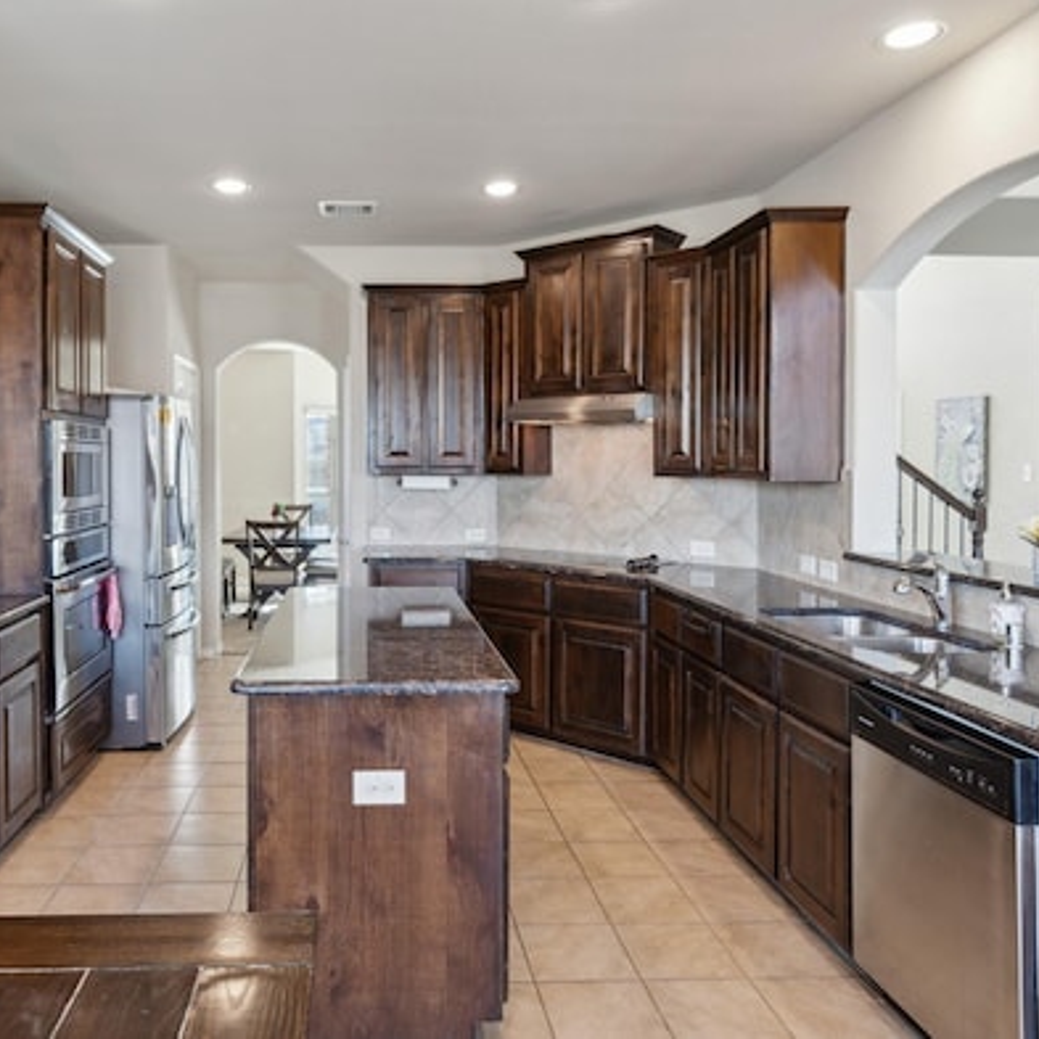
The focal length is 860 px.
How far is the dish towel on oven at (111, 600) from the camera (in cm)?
405.9
